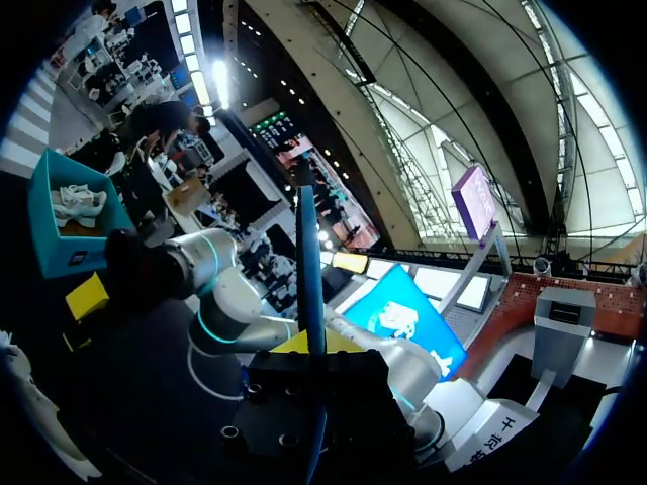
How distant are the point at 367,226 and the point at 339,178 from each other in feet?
5.812

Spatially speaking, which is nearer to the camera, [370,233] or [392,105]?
[392,105]

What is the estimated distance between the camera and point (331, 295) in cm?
573.2

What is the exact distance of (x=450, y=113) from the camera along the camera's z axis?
11.151ft

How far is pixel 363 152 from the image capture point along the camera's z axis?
564.7cm

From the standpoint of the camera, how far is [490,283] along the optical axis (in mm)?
2377

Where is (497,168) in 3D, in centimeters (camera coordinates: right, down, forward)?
(401.9, -181.2, 337.2)

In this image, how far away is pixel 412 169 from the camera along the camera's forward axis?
17.511 ft

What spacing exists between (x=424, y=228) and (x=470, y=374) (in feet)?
16.611

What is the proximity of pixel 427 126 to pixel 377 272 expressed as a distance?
3990 mm

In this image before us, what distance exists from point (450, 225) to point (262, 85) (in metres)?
7.292

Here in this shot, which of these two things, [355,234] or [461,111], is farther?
[355,234]

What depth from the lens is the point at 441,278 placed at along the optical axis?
3243 millimetres

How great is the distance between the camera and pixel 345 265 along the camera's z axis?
20.048 feet

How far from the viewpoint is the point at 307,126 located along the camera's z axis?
20.089 feet

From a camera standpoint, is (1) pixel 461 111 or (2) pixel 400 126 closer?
(1) pixel 461 111

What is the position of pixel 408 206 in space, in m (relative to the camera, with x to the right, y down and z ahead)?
(2.665, -1.252, 6.052)
